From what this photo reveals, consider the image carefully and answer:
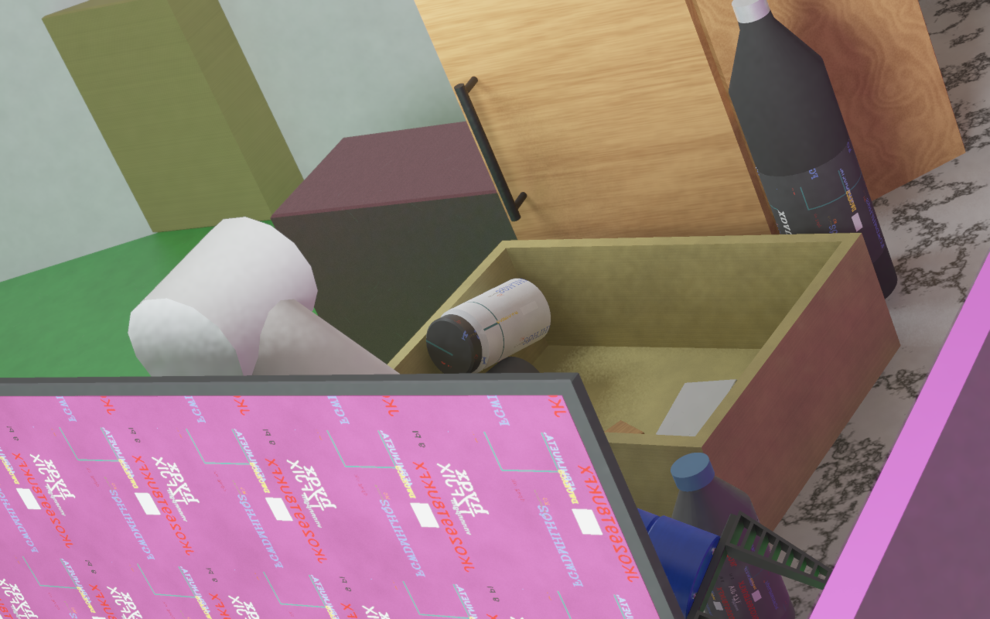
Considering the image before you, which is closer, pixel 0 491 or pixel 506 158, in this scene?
pixel 0 491

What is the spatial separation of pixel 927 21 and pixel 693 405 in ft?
2.692

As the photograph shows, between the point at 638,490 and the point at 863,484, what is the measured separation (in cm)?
18.5

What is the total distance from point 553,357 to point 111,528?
82.8 centimetres

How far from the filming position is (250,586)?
1345mm

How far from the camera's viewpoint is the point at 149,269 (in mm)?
5078

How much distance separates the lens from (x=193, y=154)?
503.3 centimetres

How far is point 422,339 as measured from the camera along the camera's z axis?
203.0 centimetres

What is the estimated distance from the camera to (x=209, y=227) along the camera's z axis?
202.92 inches

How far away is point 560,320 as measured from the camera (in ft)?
7.037

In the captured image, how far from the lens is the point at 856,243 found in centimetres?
188.0

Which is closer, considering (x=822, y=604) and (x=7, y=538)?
(x=822, y=604)

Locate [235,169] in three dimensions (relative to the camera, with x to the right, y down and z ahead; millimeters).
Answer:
(-593, -321, 5001)

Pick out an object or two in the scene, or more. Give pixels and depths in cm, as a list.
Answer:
- jar (488, 328): 200.2 cm

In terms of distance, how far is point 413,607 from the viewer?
1.273 meters

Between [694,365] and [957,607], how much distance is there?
1.041 meters

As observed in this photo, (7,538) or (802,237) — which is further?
(802,237)

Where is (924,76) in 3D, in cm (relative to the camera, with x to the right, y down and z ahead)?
(42.2, -22.9, 214.9)
